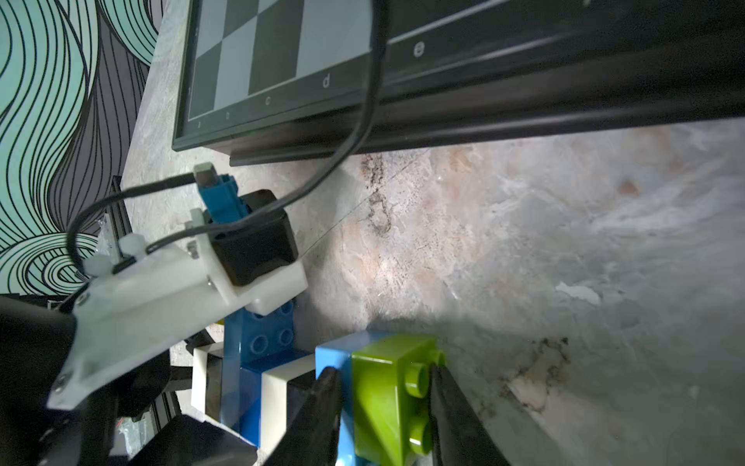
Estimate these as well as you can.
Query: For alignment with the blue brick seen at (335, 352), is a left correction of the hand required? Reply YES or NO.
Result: YES
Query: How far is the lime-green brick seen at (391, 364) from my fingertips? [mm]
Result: Around 18 millimeters
